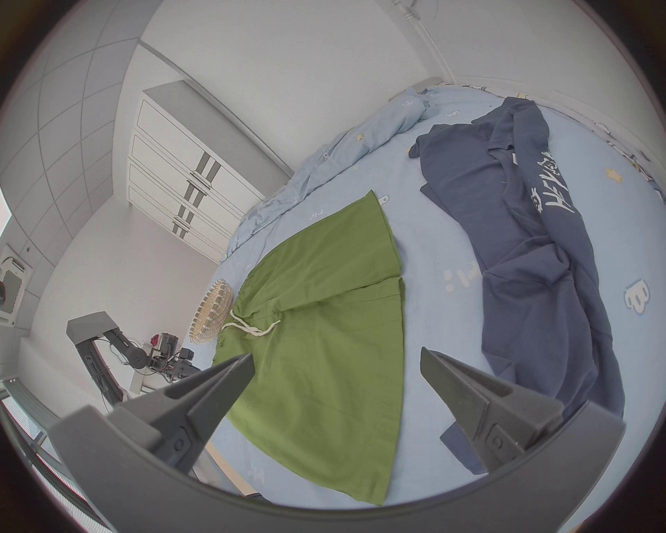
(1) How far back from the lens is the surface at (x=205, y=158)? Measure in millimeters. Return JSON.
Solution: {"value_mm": 1128}
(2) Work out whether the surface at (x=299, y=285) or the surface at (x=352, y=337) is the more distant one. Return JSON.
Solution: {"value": "surface at (x=299, y=285)"}
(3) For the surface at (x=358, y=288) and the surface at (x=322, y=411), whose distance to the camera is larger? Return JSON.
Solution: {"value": "surface at (x=358, y=288)"}
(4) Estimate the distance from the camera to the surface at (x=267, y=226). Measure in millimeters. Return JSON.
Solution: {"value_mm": 903}
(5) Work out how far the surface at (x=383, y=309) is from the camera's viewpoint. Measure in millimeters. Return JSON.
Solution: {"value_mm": 220}
